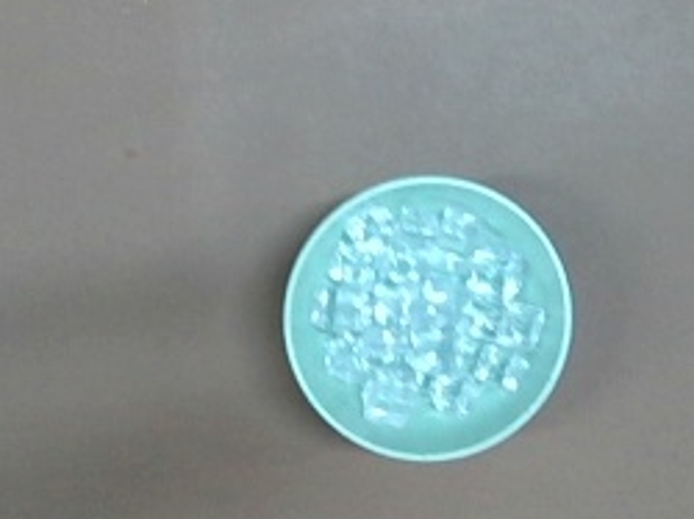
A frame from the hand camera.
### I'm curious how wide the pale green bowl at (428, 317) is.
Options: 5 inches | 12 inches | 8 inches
5 inches

